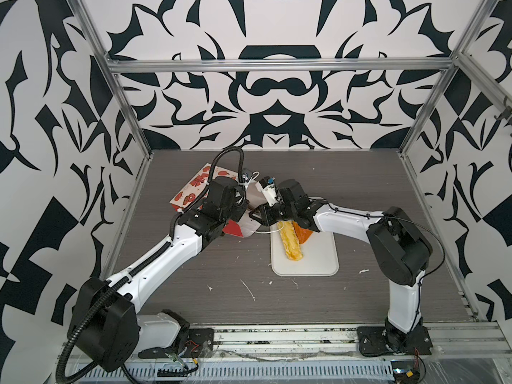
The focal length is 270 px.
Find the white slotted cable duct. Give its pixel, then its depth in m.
(139, 371), 0.713 m
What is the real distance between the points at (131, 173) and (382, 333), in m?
1.083
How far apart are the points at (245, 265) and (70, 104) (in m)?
0.720
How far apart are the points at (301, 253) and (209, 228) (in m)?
0.423
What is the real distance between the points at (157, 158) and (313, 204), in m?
0.799
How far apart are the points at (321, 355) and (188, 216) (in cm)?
53.1
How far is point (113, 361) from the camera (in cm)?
42.4
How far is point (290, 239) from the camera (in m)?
0.917
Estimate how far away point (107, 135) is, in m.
0.975
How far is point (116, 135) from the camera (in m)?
1.044
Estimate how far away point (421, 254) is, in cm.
52.5
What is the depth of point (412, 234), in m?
0.533
